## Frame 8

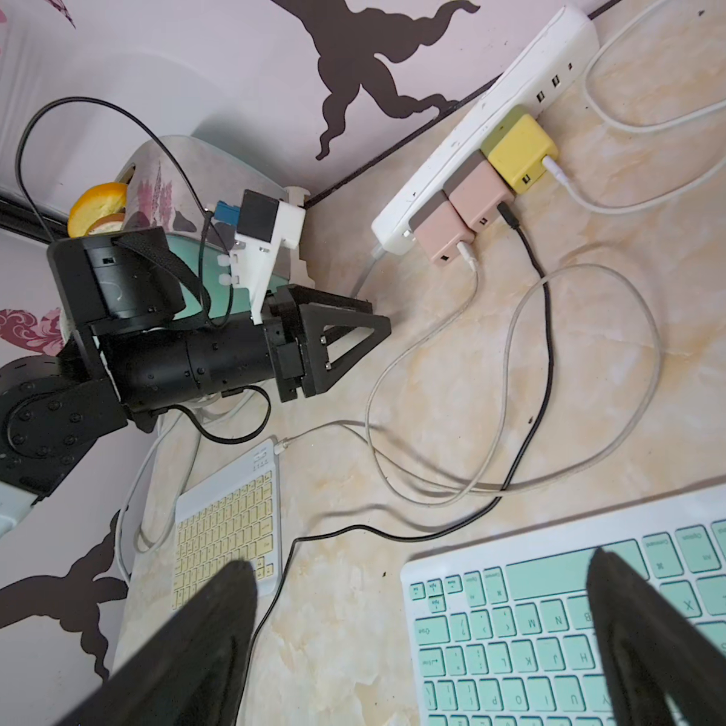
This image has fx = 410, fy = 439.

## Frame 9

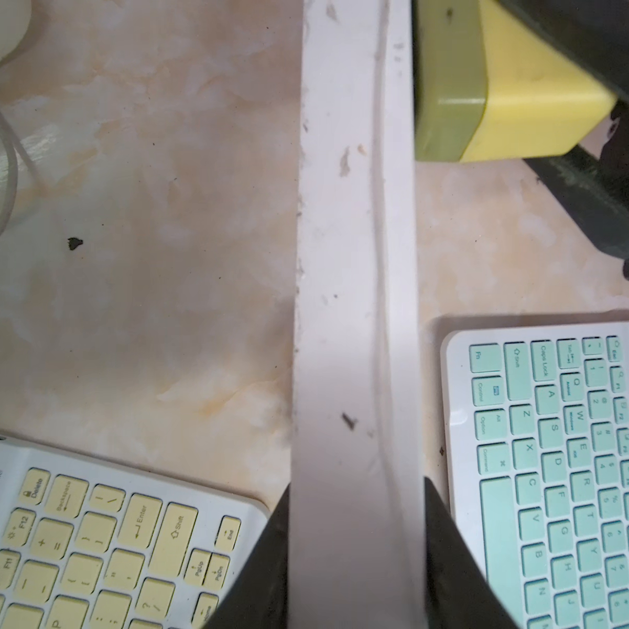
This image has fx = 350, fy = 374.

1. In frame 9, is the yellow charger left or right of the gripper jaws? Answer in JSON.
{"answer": "right"}
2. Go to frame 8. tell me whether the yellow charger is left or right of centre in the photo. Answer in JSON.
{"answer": "right"}
